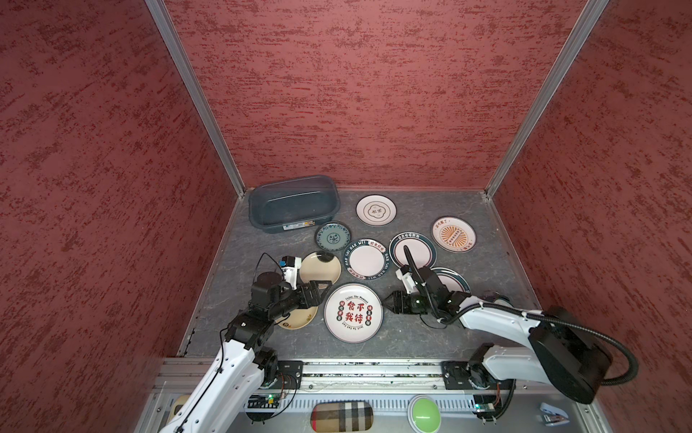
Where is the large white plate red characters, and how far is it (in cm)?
(353, 313), 86.8 cm
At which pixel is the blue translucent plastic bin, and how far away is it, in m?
(274, 206), 1.184 m
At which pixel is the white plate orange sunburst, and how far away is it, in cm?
(455, 234), 108.4 cm
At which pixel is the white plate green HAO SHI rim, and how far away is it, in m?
(364, 259), 1.004 m
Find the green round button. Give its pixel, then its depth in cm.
(422, 406), 69.6 cm
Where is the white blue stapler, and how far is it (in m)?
(554, 416), 0.690 m
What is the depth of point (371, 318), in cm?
85.6
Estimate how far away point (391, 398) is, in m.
0.721
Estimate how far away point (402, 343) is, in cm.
81.4
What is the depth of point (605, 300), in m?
0.704
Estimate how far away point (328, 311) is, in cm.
86.4
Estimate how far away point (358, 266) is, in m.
0.978
